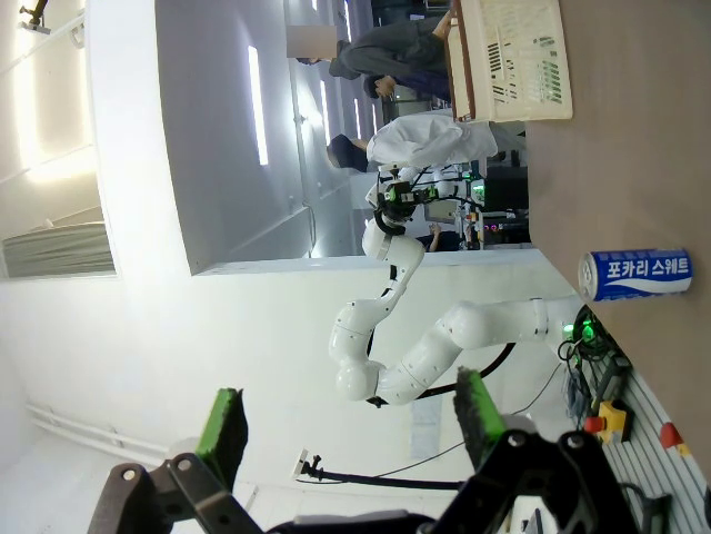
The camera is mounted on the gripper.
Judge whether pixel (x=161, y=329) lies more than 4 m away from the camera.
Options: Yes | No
No

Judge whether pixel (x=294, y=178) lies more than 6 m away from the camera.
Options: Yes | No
No

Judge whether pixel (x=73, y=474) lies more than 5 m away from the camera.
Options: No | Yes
No

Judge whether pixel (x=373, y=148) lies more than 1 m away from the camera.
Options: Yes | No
Yes

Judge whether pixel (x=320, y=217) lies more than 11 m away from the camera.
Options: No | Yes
No

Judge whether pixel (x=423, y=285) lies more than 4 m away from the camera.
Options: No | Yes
No

